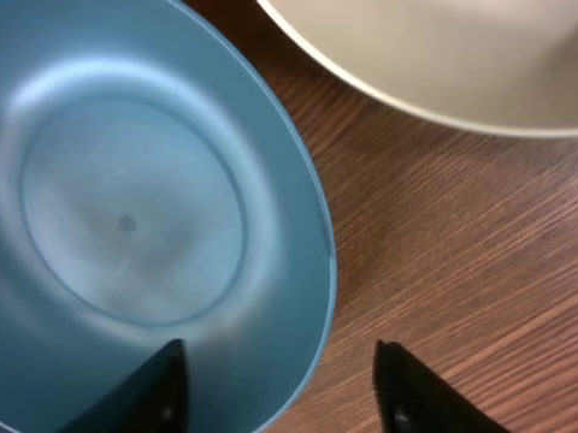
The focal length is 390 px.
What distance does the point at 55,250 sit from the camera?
0.173m

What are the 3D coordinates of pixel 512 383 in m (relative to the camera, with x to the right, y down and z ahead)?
(0.106, 0.079, 0.183)

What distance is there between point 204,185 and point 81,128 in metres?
0.052

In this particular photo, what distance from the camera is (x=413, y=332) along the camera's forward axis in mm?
183

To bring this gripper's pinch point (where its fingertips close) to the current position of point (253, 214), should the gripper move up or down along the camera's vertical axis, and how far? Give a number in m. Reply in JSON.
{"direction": "up", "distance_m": 0.035}

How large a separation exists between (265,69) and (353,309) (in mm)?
114

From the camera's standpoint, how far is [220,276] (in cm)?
18.9

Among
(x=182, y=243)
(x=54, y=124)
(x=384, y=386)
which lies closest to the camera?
(x=384, y=386)

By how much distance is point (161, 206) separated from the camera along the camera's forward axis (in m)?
0.172

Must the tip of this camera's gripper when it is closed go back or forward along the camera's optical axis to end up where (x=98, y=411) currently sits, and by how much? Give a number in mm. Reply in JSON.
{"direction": "back", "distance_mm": 35}

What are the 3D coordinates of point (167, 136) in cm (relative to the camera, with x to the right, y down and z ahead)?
(-4.8, -3.2, 15.4)

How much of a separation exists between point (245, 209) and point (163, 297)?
2.55 inches

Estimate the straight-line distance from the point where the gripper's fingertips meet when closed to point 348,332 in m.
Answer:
0.100

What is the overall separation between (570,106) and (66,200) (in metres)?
0.185

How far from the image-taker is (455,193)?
159 mm

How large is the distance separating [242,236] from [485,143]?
0.357 ft

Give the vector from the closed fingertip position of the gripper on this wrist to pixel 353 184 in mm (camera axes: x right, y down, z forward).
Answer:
(27, -48, 70)

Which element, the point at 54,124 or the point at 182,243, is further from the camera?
the point at 182,243

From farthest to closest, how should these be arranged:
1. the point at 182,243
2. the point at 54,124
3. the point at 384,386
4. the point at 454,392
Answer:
the point at 182,243, the point at 54,124, the point at 384,386, the point at 454,392

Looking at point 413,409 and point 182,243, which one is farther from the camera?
point 182,243

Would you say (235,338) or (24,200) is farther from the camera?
(235,338)

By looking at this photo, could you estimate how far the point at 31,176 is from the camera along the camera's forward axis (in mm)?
159

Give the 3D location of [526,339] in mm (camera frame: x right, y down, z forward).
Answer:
(108, 56, 175)

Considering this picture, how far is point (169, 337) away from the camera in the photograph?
0.648 feet

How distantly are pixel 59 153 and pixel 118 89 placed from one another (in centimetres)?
3.8

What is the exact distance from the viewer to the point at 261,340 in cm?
18.1

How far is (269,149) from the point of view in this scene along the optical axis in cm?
15.9
